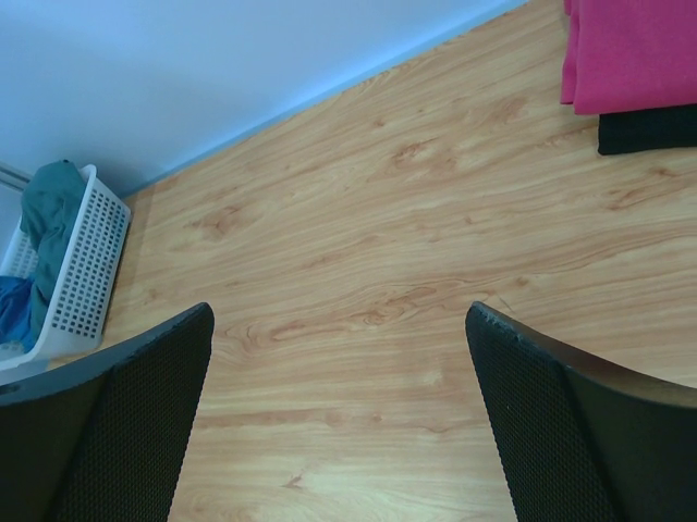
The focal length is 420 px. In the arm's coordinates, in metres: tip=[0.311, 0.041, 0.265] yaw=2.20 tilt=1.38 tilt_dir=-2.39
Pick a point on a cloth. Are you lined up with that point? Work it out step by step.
Cloth: pixel (669, 127)
Where the gripper would land if lowered straight down: (510, 406)
Offset right in the image ≈ 0.161 m
Offset up in the image ≈ 0.185 m
Image right, in the arm's axes = (cos(yaw), sin(yaw)) = (cos(2.20), sin(2.20)) = (-0.589, 0.808)
Image up, in the arm's axes = (-sin(yaw), cos(yaw)) = (-0.808, -0.589)
Move = offset right × image right + offset up × image up = 0.161 × (-0.589, 0.808) + 0.185 × (-0.808, -0.589) = (-0.244, 0.021) m
Target = tip + move = (0.311, 0.041) + (-0.244, 0.021) = (0.067, 0.062) m
Distance to move = √((-0.244)² + 0.021²) = 0.245 m
Lined up (within 0.02 m)? 0.245 ≥ 0.02, so no
